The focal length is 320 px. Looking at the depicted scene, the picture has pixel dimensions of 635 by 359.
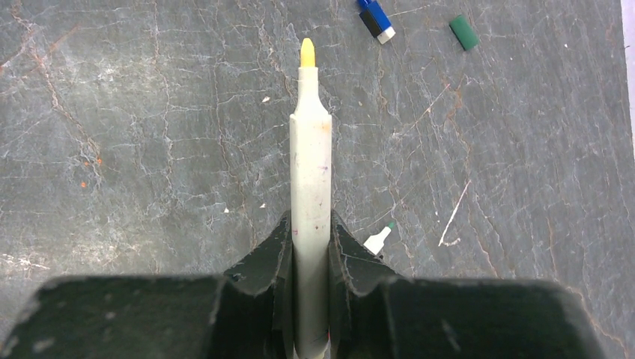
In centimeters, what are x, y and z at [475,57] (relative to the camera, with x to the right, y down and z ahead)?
(15.1, -11.6, 30.4)

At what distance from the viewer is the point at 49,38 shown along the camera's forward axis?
0.175 metres

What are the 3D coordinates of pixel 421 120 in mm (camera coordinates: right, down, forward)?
(90, -52, 275)

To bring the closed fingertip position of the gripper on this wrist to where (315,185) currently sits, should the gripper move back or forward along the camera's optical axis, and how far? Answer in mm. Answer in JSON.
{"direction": "back", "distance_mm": 55}

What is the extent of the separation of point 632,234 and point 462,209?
0.937ft

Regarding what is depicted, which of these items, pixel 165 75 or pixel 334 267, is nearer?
pixel 334 267

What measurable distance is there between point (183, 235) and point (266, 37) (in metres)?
0.143

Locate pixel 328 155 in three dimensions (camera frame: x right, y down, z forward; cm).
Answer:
(0.4, -0.7, 9.4)

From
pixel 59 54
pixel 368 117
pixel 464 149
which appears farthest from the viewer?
pixel 464 149

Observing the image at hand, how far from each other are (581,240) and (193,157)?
1.353 ft

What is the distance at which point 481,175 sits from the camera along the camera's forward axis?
0.300m

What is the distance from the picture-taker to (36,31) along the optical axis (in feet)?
0.569

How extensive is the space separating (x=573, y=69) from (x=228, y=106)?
15.39 inches

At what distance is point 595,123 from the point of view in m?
0.378

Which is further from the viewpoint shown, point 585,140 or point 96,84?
point 585,140

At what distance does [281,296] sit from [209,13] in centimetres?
20.3

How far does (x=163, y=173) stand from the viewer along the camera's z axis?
19.5cm

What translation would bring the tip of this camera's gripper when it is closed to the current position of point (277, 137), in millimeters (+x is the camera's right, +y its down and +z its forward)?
(-25, -46, 74)

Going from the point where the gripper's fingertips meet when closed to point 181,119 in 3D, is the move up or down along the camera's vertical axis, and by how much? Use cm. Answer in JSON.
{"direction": "up", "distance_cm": 5.5}

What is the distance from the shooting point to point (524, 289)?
3.4 centimetres

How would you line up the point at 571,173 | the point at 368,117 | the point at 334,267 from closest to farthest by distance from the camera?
the point at 334,267 < the point at 368,117 < the point at 571,173

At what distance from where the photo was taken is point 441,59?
28.7 cm

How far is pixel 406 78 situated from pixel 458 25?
0.253 ft

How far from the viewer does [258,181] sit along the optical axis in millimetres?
218

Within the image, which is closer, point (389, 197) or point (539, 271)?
point (389, 197)

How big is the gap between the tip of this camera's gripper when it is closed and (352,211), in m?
0.099

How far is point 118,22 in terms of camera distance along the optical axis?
189mm
